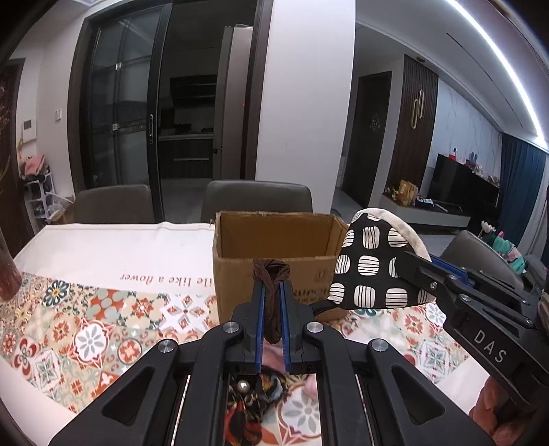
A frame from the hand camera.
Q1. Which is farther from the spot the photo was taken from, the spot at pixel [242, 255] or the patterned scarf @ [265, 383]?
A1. the spot at pixel [242, 255]

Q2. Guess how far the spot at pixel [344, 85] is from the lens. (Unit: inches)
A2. 43.0 inches

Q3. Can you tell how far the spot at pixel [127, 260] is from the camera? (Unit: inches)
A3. 17.1 inches

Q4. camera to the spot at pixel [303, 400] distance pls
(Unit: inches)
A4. 8.8 inches

